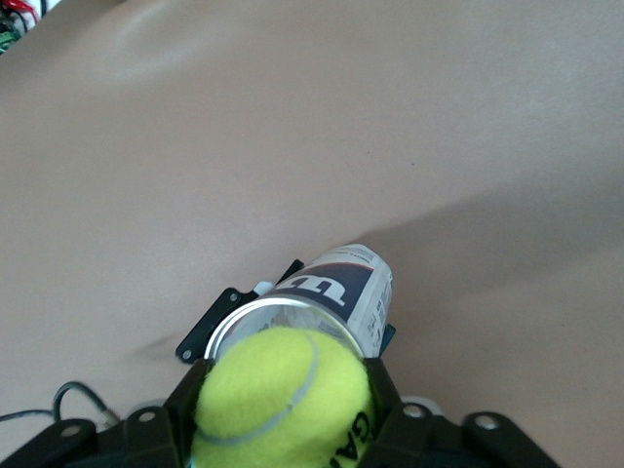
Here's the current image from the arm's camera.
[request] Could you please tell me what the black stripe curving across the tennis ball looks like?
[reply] The curved stripe on the ball is actually pale grey, not black.
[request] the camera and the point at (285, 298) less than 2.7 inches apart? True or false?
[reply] false
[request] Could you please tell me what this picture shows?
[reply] A black gripper holds a yellow-green tennis ball in front of an open can lying on a beige surface.
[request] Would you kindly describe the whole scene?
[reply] A fuzzy yellow-green tennis ball sits between the black jaws of a gripper at the bottom of the view. Just beyond it is a can with a dark and white label, its open end facing the ball, with black parts beside it. The rest of the view is mostly a plain beige surface with soft shadows, plus a dark cable at the lower left and some colourful items in the top left corner.
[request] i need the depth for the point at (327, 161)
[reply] The depth of the point at (327, 161) is 14.0 inches.
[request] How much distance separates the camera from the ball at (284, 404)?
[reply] Measured from the camera, the ball at (284, 404) is 4.4 inches away.
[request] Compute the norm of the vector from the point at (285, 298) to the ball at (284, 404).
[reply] In the real scene, the point at (285, 298) and the ball at (284, 404) are separated by 2.0 inches, point to point.
